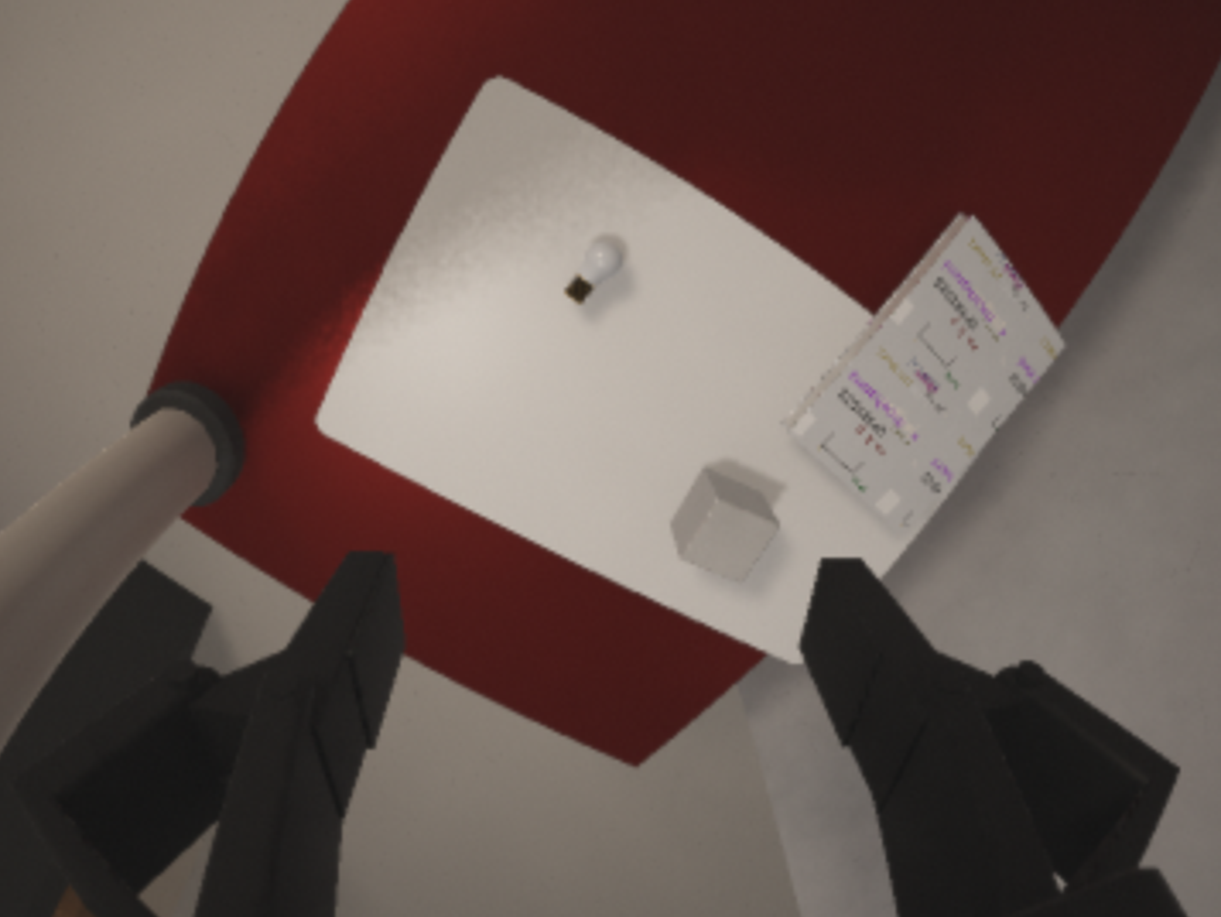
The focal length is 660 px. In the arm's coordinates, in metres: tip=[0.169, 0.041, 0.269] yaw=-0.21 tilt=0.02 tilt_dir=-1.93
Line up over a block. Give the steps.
Block: pixel (723, 525)
Going straight down, the gripper lands at: (578, 304)
Gap right in the image: about 0.092 m
Gap up in the image: about -0.126 m
Image right, in the arm's axes = (cos(yaw), sin(yaw)) = (cos(-0.21), sin(-0.21)) = (0.978, -0.208)
Image up, in the arm's axes = (-sin(yaw), cos(yaw)) = (0.208, 0.978)
Move = gap right * image right + gap up * image up = 0.092 * (0.978, -0.208) + (-0.126) * (0.208, 0.978) = (0.064, -0.142) m
Goal = tip + move = (0.169, 0.041) + (0.064, -0.142) = (0.233, -0.101) m
Length of the move = sqrt(0.064^2 + (-0.142)^2) = 0.156 m
Lined up to begin with (within 0.02 m)? 0.156 >= 0.02, so no
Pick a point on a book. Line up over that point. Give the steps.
Book: pixel (928, 378)
Going straight down, the gripper lands at: (578, 304)
Gap right in the image: about 0.232 m
Gap up in the image: about -0.033 m
Image right, in the arm's axes = (cos(yaw), sin(yaw)) = (cos(-0.21), sin(-0.21)) = (0.978, -0.208)
Image up, in the arm's axes = (-sin(yaw), cos(yaw)) = (0.208, 0.978)
Move = gap right * image right + gap up * image up = 0.232 * (0.978, -0.208) + (-0.033) * (0.208, 0.978) = (0.220, -0.081) m
Goal = tip + move = (0.169, 0.041) + (0.220, -0.081) = (0.389, -0.040) m
Length of the move = sqrt(0.220^2 + (-0.081)^2) = 0.234 m
Lined up to begin with (within 0.02 m)? 0.234 >= 0.02, so no
